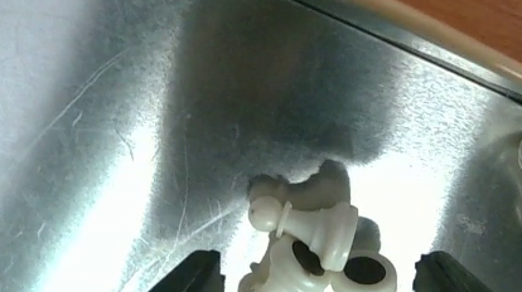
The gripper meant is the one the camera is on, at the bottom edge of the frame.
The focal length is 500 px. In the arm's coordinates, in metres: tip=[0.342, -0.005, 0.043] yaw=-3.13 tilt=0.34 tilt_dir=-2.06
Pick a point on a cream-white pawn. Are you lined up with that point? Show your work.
Cream-white pawn: at (296, 275)
Spot straight below the gripper: (305, 240)
Error right in the picture ~ -0.003 m
Error up in the picture ~ -0.008 m
Picture right, in the arm's axes = (cos(yaw), sin(yaw)) = (cos(-3.13), sin(-3.13)) = (-1.000, -0.012)
Picture up, in the arm's axes = (-sin(yaw), cos(yaw)) = (0.012, -1.000)
Move = error right * picture right + error up * picture up = -0.003 * (-1.000, -0.012) + (-0.008) * (0.012, -1.000) = (0.003, 0.008) m
Target = tip + move = (0.342, -0.005) + (0.003, 0.008) = (0.345, 0.003) m
Distance to move = sqrt(0.003**2 + 0.008**2) = 0.009 m
Lined up (within 0.02 m)? 0.009 < 0.02, so yes
